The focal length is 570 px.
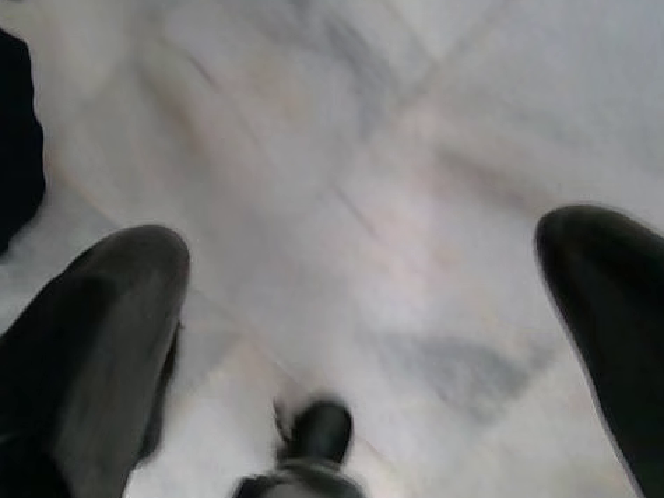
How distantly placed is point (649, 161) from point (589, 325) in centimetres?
63.9

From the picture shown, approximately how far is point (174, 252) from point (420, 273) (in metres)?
0.548

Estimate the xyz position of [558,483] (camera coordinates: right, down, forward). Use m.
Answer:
(0.246, 0.256, 0.630)

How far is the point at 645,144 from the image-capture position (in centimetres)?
63.8

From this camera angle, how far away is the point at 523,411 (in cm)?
62.9

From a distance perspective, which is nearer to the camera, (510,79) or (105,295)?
(105,295)

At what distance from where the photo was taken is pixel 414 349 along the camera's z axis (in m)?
0.629

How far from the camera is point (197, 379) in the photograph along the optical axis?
0.623m

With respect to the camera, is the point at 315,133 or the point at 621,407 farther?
the point at 315,133

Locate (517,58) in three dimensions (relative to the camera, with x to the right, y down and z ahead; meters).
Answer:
(0.206, -0.213, 0.635)

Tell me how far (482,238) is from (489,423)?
203mm

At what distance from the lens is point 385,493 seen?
0.628 meters

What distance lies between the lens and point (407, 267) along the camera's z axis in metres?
0.630

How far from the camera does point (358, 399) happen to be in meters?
0.627

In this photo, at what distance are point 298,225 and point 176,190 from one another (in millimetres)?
144

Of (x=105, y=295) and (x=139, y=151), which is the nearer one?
(x=105, y=295)

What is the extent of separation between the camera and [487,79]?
0.635m

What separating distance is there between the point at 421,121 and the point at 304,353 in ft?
0.951

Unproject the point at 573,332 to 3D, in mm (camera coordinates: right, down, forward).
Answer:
(40, 14, 95)

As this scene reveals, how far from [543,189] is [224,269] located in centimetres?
36.5

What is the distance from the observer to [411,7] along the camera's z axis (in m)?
0.635
